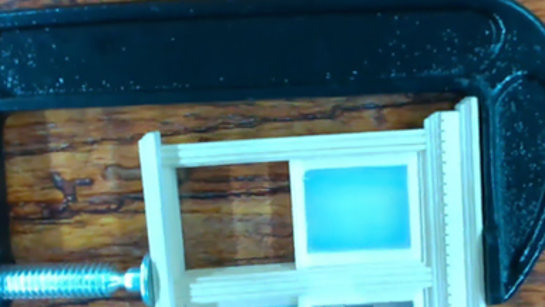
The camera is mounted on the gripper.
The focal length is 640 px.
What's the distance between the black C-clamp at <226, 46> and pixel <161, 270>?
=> Approximately 104 mm.
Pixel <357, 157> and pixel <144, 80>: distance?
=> Approximately 102 mm.
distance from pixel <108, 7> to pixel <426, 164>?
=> Approximately 157 mm.
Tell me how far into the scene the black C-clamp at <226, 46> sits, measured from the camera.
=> Approximately 288 mm.
